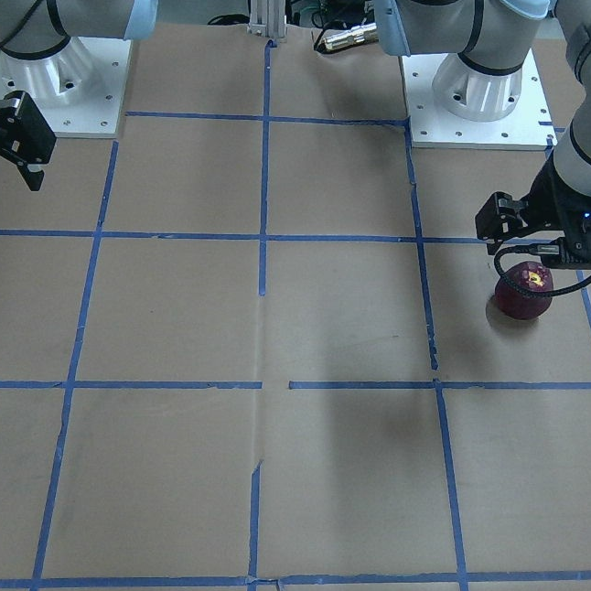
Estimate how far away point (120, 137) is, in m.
1.051
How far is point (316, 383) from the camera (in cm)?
85.7
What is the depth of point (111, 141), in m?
1.047
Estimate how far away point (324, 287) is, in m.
0.936
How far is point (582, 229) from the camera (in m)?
0.582
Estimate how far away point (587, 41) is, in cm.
50.5
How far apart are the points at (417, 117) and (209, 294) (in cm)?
47.8
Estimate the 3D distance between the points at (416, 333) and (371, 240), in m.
0.169
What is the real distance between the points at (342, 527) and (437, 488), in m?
0.130
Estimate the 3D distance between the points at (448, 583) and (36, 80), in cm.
95.4
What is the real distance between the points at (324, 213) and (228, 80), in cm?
33.8
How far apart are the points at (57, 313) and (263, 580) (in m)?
0.456
